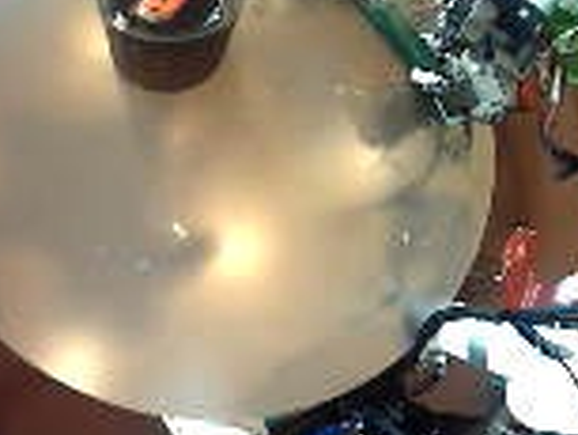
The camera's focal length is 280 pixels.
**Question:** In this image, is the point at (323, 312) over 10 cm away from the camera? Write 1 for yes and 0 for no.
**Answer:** 1

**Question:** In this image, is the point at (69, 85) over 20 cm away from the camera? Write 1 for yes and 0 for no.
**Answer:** 1

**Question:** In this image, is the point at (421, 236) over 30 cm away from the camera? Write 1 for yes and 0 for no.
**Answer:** 1

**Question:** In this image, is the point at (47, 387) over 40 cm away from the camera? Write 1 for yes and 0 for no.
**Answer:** 1

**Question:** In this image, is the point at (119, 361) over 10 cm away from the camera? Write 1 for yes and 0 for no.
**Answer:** 1

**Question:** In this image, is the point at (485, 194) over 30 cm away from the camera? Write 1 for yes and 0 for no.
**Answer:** 1

